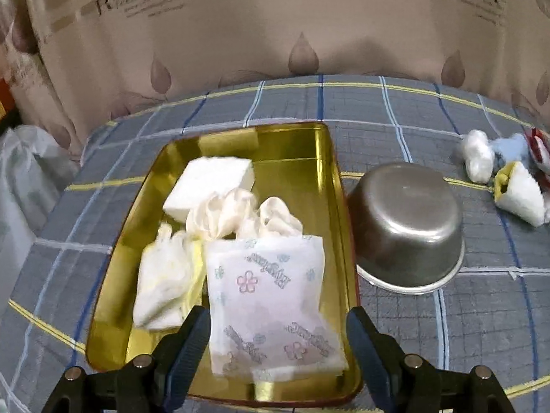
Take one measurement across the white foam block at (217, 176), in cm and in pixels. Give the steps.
Actual size ≈ 9.1 cm
Endpoints: (163, 204), (250, 160)
Size in the image = √((250 − 163)² + (204 − 160)²) = 97 px
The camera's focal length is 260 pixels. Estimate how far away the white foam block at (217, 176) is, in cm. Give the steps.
Distance from the camera = focal length × actual size ÷ size in the image = 260 × 9.1 ÷ 97 = 24.4 cm
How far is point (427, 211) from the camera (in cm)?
16.3
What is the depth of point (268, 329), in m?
0.14
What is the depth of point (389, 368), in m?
0.07
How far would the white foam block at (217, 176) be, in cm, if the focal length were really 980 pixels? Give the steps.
Distance from the camera = focal length × actual size ÷ size in the image = 980 × 9.1 ÷ 97 = 91.9 cm
